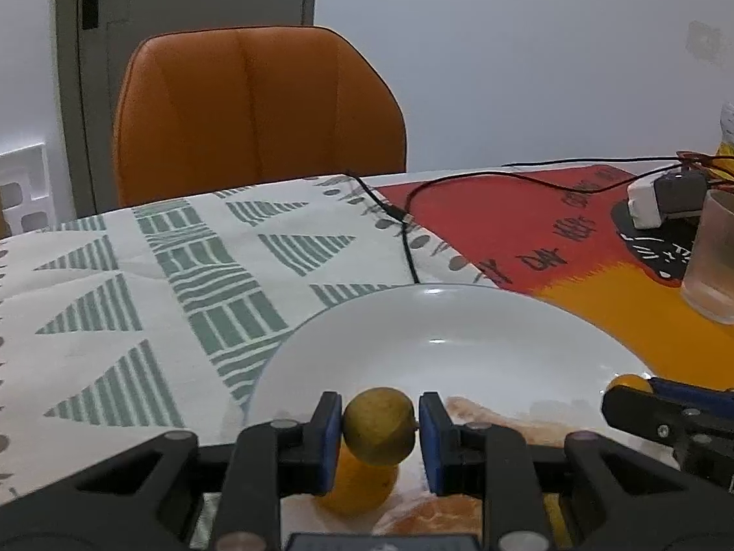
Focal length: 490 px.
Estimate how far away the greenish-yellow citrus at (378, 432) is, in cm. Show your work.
Actual size: about 2.3 cm
Edge pixels: (376, 466), (383, 387)
Size in the image = sqrt((383 - 376)^2 + (466 - 387)^2) = 79 px
Depth = focal length * actual size / size in the image = 490 * 2.3 / 79 = 14.3 cm
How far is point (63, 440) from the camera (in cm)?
19.7
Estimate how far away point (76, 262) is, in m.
0.33
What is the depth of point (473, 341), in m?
0.27
